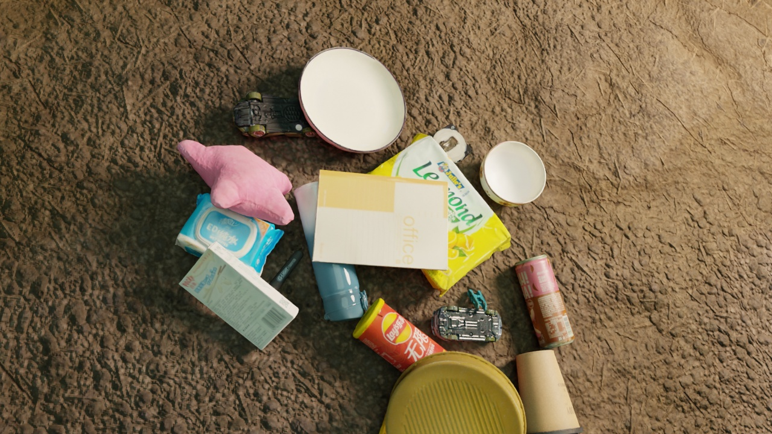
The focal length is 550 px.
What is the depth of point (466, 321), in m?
0.872
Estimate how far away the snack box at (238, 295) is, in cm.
80.0
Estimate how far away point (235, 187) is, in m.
0.791
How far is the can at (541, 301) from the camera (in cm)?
91.4
